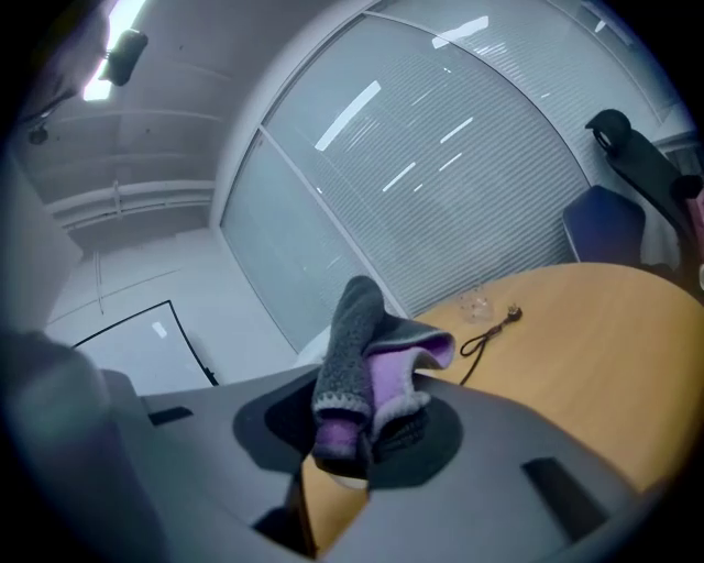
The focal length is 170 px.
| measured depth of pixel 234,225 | 1.35 m |
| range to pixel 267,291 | 1.35 m |
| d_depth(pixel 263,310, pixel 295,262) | 0.39 m |
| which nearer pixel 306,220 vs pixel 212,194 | pixel 306,220 |
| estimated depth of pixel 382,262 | 0.80 m |
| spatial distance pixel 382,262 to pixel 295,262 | 0.60 m |
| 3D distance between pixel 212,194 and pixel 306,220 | 1.53 m |
